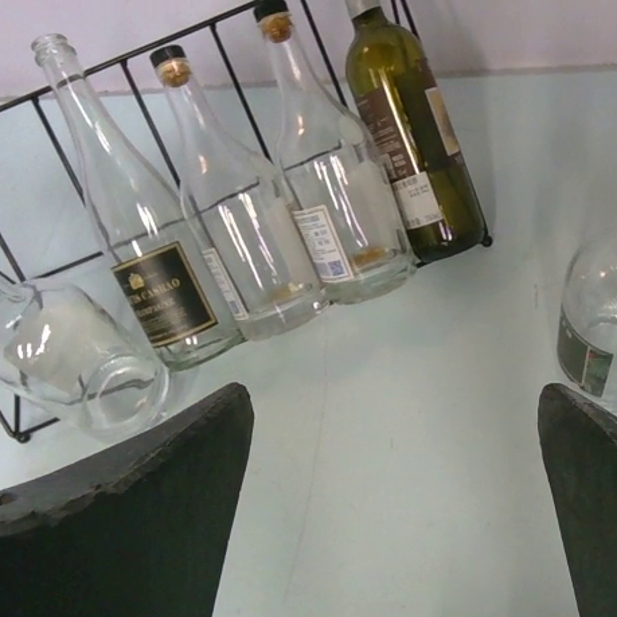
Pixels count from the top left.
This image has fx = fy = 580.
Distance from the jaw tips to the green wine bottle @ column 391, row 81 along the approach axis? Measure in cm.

39.5 centimetres ahead.

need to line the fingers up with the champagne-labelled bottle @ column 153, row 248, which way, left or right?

My answer: left.

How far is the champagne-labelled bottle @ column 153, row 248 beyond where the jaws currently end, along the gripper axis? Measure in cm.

Looks like 28.3 centimetres.

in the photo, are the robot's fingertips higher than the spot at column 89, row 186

Nope.

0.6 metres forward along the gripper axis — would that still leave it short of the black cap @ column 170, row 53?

nope

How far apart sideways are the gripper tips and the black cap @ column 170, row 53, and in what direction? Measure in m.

About 0.183 metres to the left.

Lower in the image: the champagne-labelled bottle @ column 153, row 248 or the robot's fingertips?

The robot's fingertips are lower in the image.

